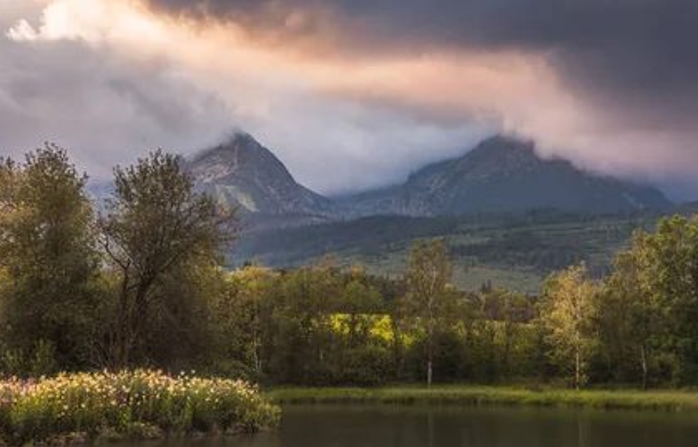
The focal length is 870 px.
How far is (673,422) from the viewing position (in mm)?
46008

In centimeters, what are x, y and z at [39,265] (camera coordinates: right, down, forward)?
(-1541, 207, 4316)

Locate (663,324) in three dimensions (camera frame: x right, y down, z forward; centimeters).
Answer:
(2751, 887, 7602)

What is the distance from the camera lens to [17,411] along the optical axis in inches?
1164

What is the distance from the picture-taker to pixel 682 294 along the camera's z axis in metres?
74.3

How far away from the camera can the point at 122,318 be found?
44592 mm

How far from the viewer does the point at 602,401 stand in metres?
64.0

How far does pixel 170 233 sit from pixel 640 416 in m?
29.9

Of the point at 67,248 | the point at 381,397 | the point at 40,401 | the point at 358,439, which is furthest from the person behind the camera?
the point at 381,397

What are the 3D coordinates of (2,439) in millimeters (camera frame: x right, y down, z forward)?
(-11716, 7304, 29248)

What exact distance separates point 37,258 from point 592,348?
53471 mm

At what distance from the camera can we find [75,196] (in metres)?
45.4

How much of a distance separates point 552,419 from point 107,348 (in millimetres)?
25004

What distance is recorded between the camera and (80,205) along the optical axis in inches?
1788

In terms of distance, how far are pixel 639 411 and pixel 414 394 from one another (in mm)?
22489

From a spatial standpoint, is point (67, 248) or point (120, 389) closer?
point (120, 389)

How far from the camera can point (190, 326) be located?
46312mm

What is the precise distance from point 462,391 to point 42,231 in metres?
42.0

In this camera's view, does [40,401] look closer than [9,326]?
Yes

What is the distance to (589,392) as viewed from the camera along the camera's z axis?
6965 centimetres

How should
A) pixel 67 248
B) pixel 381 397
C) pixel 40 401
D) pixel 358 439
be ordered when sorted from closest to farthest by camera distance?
pixel 40 401
pixel 358 439
pixel 67 248
pixel 381 397

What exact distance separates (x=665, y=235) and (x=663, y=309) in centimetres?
672

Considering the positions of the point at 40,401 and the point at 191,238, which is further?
the point at 191,238
